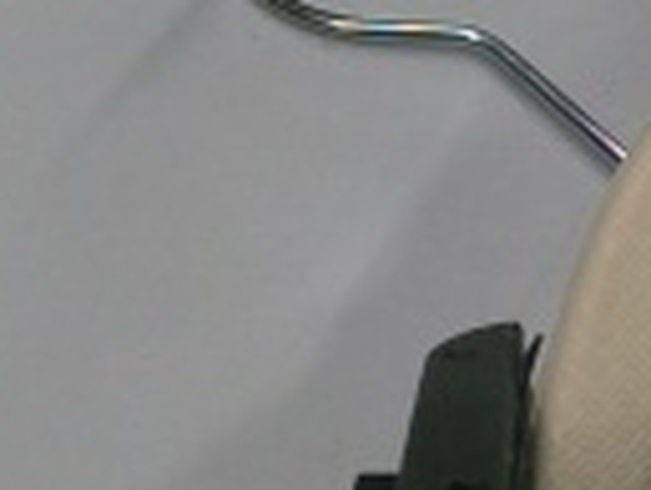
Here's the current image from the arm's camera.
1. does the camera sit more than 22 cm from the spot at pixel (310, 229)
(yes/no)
no
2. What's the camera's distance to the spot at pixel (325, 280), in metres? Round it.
0.13 m
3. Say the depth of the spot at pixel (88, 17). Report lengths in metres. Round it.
0.15 m
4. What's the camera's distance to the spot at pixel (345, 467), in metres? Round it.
0.12 m
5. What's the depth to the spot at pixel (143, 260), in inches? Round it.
5 in
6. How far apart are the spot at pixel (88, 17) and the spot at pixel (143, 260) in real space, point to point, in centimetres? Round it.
4 cm
